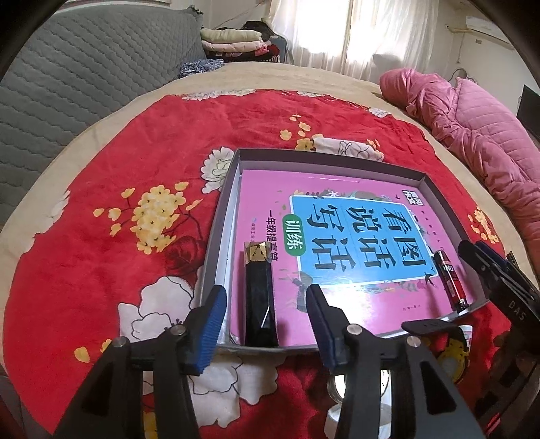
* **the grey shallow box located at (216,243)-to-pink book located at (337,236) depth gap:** 0.037m
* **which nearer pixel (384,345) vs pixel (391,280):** pixel (384,345)
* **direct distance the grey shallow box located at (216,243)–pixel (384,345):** 0.138m
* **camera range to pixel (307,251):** 0.188m
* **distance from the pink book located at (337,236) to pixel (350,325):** 0.135m
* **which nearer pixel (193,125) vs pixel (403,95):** pixel (193,125)
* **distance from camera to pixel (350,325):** 0.076m
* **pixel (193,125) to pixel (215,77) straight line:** 0.653m
